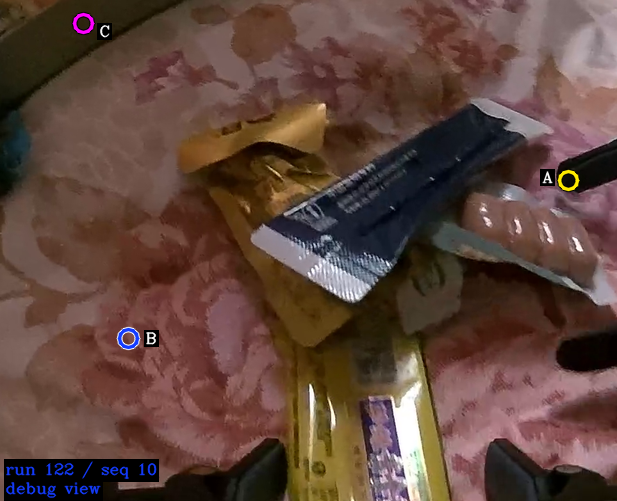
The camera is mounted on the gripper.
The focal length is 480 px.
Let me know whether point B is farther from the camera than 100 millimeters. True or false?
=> true
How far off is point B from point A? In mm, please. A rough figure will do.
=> 207 millimeters
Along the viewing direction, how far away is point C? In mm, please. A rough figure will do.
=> 191 millimeters
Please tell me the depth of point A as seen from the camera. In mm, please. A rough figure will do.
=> 201 millimeters
